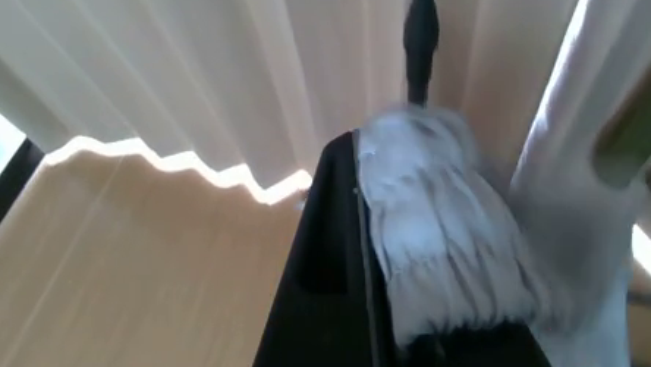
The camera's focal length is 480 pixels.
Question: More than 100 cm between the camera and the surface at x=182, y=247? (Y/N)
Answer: Y

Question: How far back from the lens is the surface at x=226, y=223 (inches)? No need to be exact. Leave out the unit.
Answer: 52

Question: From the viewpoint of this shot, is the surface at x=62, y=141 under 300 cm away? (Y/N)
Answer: Y

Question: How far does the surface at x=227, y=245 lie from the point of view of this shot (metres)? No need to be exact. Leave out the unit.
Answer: 1.28

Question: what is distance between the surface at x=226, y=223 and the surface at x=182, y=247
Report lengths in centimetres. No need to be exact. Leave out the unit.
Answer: 13

